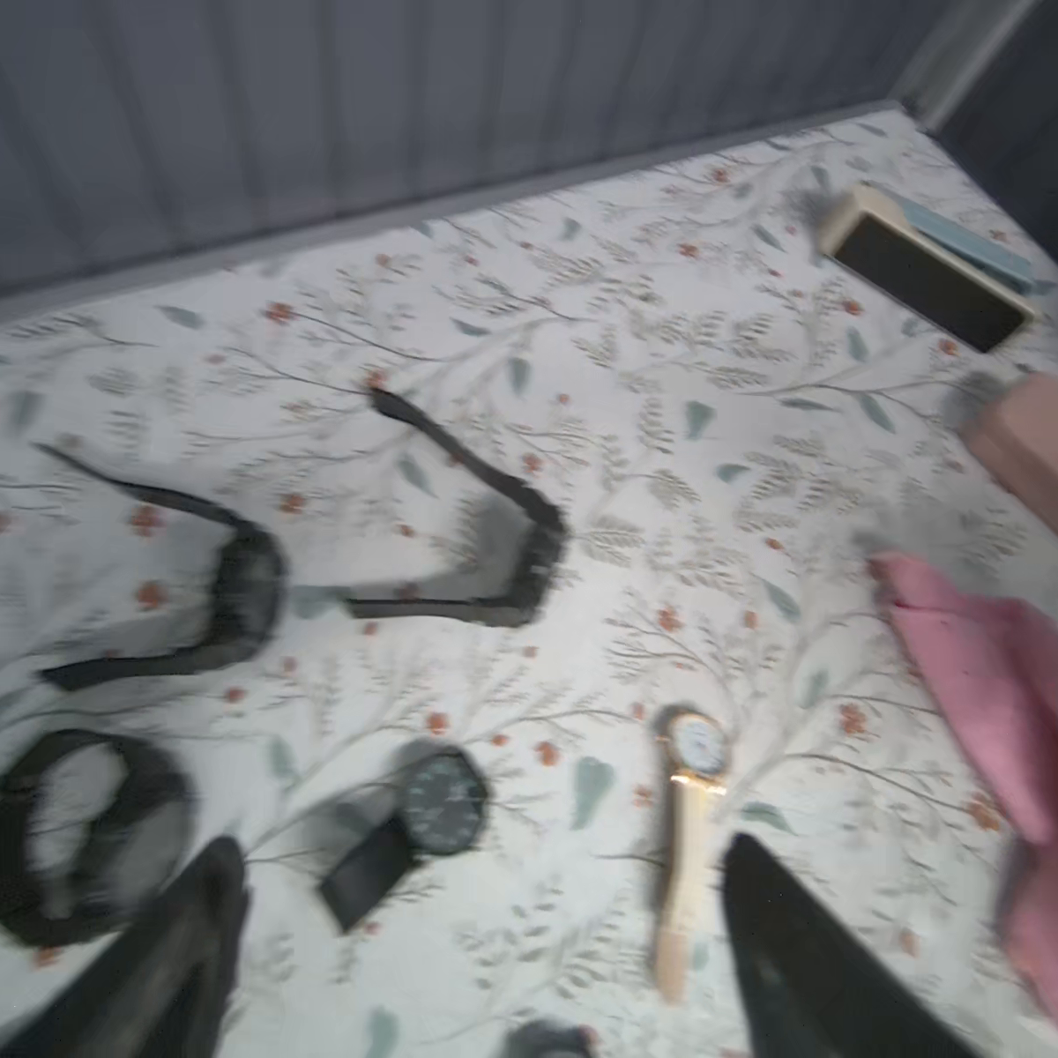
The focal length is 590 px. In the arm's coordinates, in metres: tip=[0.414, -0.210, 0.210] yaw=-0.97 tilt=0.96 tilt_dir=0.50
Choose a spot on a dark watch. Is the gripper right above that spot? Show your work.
Dark watch: at (433, 824)
Where the gripper would land: (417, 862)
Gap right in the picture: about 0.007 m
Gap up in the picture: about 0.014 m
Picture right, in the arm's axes = (cos(yaw), sin(yaw)) = (cos(-0.97), sin(-0.97)) = (0.565, -0.825)
Picture up, in the arm's axes = (-sin(yaw), cos(yaw)) = (0.825, 0.565)
Move = gap right * picture right + gap up * picture up = 0.007 * (0.565, -0.825) + 0.014 * (0.825, 0.565) = (0.016, 0.002) m
Target = tip + move = (0.414, -0.210) + (0.016, 0.002) = (0.430, -0.208) m
Distance to move = sqrt(0.016^2 + 0.002^2) = 0.016 m
Lined up (within 0.02 m)? 0.016 < 0.02, so yes
